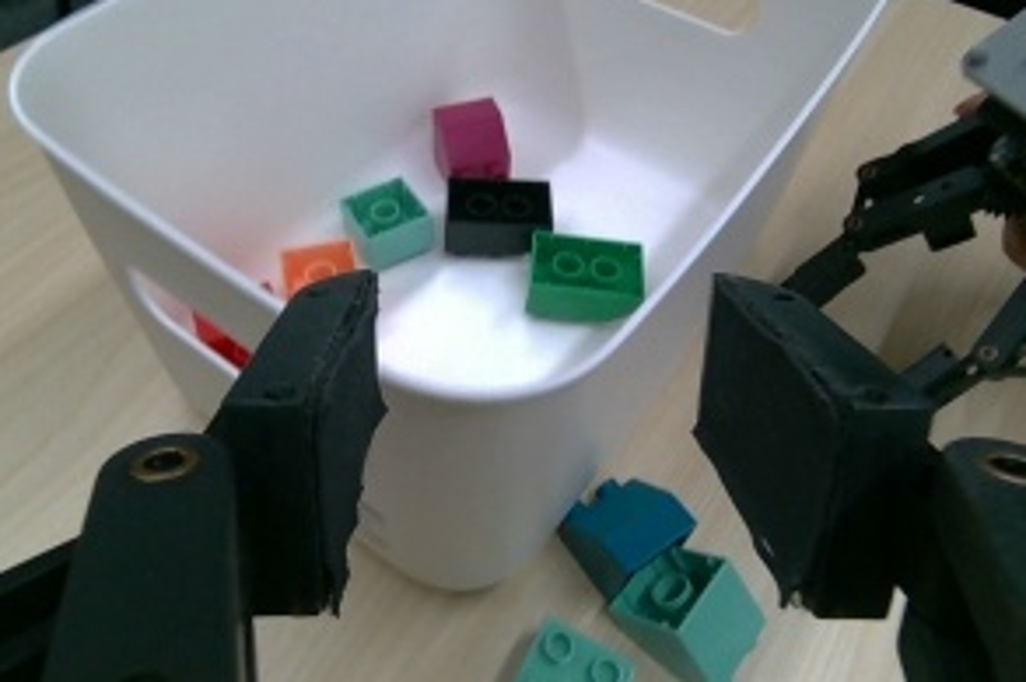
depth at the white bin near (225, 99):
11 inches
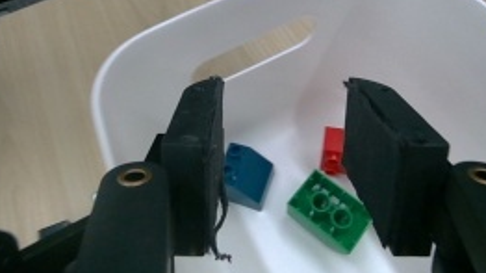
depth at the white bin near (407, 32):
9 inches
